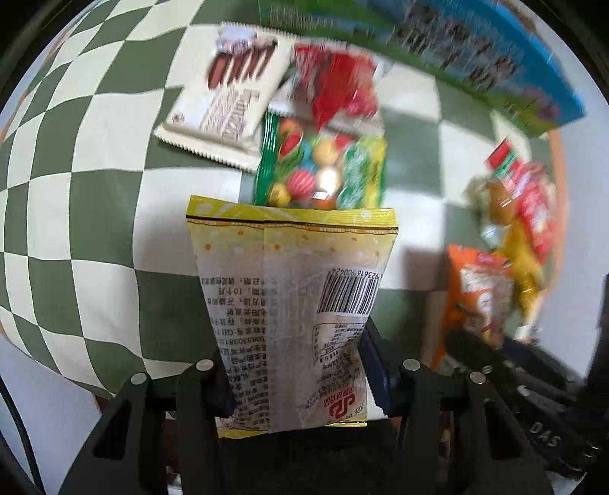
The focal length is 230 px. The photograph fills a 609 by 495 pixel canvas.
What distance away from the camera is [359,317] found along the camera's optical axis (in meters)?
0.091

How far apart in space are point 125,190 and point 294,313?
0.158m

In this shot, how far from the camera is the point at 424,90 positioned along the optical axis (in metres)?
0.144

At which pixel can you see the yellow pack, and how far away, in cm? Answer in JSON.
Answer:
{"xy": [293, 305], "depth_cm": 7.8}

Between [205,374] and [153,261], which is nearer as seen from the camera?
[205,374]

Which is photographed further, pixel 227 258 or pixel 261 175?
pixel 261 175

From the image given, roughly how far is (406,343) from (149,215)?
221 millimetres

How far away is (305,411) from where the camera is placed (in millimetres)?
91

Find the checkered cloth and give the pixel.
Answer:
(88, 213)

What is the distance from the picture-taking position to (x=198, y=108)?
125 millimetres

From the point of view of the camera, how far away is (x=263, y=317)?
2.94 inches

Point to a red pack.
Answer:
[335, 91]

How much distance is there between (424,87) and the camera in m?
0.144

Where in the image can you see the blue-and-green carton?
(476, 57)

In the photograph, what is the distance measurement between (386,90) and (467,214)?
123 mm

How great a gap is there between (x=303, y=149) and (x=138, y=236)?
0.132 metres

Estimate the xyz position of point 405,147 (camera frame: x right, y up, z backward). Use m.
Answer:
(0.074, 0.084, -0.150)

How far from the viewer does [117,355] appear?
14.6 cm

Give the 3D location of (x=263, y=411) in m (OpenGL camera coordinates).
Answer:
(-0.019, -0.066, -0.084)

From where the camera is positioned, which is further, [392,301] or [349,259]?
[392,301]

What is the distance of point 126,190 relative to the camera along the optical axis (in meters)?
0.131
